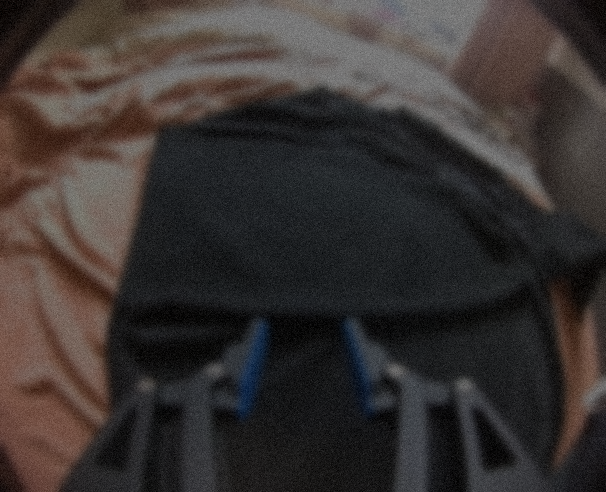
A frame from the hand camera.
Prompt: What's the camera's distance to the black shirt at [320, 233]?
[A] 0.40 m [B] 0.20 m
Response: [B]

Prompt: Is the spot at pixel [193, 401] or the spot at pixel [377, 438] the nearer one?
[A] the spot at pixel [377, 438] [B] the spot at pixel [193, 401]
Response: [B]

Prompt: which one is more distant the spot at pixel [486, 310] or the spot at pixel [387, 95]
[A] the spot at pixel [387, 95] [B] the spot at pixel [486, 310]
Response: [A]

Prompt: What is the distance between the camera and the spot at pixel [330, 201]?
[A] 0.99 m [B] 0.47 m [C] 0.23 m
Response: [C]

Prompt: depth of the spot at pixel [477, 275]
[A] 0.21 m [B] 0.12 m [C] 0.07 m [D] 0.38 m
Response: [A]

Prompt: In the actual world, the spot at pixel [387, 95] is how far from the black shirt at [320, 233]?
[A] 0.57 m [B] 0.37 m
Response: [B]

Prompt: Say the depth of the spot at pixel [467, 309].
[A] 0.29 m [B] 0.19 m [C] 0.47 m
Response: [B]

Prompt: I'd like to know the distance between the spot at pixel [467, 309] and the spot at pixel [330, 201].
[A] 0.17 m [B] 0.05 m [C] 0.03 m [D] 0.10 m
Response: [A]

